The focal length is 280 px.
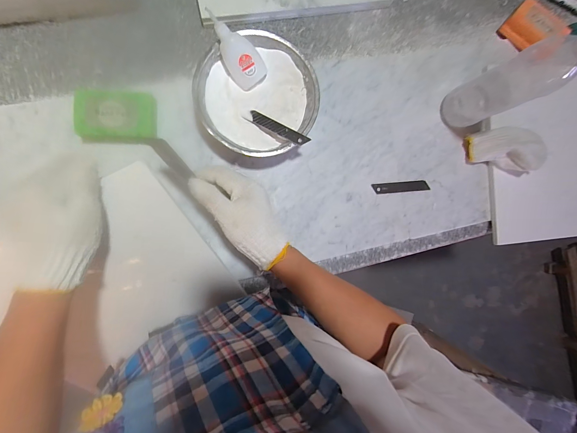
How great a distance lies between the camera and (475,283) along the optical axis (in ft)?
4.57

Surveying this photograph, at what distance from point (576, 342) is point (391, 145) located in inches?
71.71

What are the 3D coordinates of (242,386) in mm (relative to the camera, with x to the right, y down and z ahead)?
(-30, 110, 180)

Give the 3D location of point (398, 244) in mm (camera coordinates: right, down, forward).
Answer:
(184, 46, 467)

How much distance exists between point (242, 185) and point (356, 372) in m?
0.22

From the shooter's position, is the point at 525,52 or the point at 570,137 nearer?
the point at 525,52

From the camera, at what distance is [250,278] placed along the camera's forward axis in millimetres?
431

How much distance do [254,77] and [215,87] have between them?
0.06 meters

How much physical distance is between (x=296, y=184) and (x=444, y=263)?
3.896 feet

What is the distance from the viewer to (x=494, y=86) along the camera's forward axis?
1.294ft

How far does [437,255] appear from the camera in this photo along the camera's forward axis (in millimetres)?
1305

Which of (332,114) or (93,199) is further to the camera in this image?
(332,114)

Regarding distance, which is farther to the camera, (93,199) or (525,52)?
(525,52)

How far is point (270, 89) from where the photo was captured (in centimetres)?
39.7

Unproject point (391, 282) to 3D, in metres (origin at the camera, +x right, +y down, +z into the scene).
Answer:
(0.473, 0.305, 1.284)

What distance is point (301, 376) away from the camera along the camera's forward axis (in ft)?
0.61

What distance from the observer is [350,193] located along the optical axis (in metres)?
0.45

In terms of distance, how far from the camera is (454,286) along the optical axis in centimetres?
136.1

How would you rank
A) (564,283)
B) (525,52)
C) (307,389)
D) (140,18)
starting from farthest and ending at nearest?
(564,283), (140,18), (525,52), (307,389)

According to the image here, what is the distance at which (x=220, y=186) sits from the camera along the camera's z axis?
33.3 centimetres

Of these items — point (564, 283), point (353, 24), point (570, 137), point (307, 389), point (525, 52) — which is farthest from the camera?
point (564, 283)

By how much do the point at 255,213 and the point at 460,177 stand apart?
1.227 feet

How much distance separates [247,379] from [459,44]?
0.60 meters
